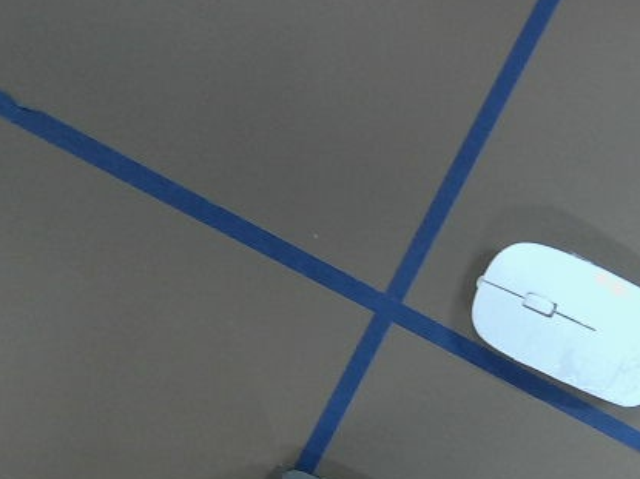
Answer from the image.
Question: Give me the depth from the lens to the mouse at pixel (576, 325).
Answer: 338 millimetres

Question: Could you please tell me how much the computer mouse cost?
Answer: Sorry, the photo can't show that.

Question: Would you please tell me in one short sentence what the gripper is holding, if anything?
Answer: The gripper doesn't appear to be holding anything in view.

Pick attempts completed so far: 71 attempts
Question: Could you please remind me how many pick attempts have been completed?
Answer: 71 attempts

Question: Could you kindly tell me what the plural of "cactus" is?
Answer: Cacti or cactuses

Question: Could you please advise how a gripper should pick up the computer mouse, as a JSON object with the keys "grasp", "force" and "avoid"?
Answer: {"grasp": "across the narrower sides of the body", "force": "gentle", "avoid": "pressing the buttons or scroll wheel"}

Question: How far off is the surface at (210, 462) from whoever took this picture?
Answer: 326 millimetres

